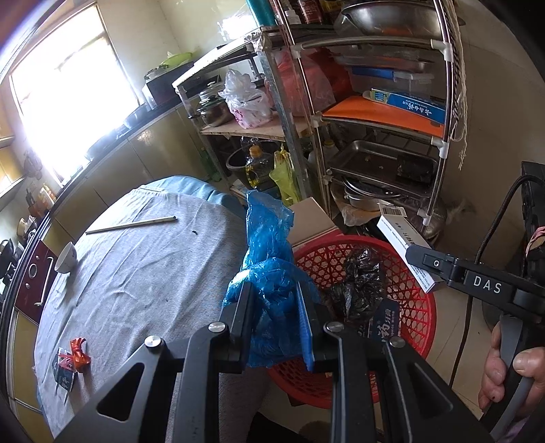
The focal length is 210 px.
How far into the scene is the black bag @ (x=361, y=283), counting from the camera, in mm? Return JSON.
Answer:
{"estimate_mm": 275}
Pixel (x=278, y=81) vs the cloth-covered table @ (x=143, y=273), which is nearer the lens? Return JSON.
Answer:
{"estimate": "cloth-covered table @ (x=143, y=273)"}
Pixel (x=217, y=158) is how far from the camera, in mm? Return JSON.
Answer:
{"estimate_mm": 1068}
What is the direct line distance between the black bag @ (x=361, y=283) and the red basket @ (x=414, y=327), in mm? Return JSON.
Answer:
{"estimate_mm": 107}
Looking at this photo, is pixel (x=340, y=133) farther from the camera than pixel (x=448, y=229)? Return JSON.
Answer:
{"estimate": true}
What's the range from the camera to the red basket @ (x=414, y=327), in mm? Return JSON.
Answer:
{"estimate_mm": 220}
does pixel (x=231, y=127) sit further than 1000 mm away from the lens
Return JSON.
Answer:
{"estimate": false}
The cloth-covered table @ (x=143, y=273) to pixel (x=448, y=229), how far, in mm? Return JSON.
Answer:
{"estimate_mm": 954}
